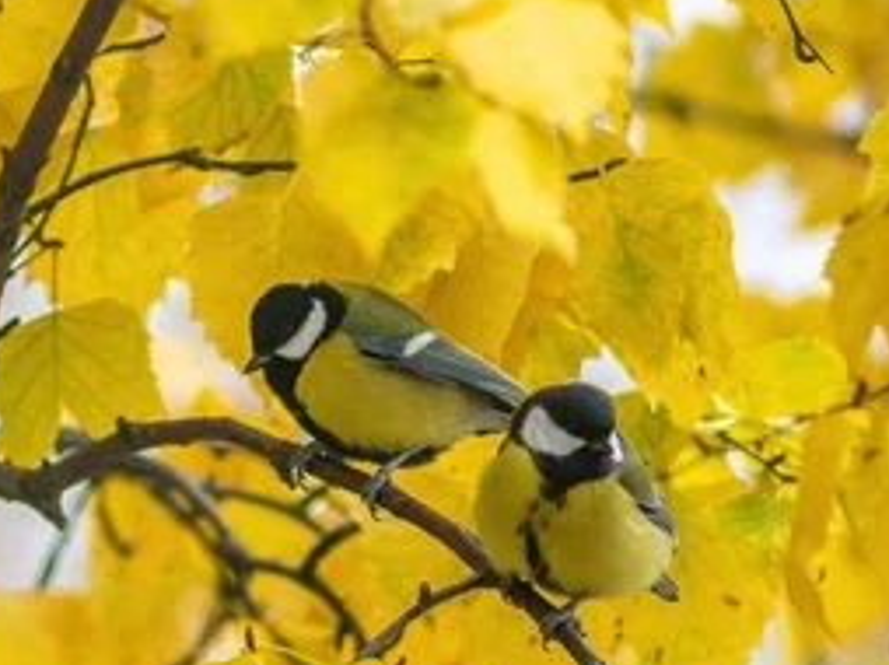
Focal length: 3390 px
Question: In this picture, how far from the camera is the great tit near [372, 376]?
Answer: It's 124.6 cm away.

